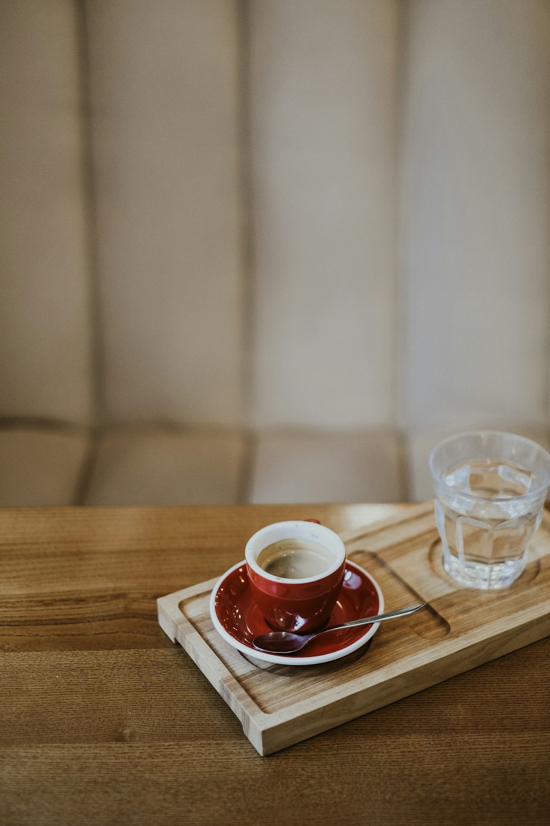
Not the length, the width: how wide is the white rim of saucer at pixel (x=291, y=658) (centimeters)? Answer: About 10.4 cm
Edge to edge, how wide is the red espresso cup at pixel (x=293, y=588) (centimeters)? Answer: About 6.3 cm
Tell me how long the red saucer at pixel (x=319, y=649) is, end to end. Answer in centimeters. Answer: About 11.6 cm
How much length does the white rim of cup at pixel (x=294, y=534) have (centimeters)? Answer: About 6.9 cm
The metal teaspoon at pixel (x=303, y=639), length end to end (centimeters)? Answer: About 11.5 cm
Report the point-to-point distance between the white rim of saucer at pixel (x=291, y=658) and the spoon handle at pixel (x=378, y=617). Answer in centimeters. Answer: About 6.9 cm
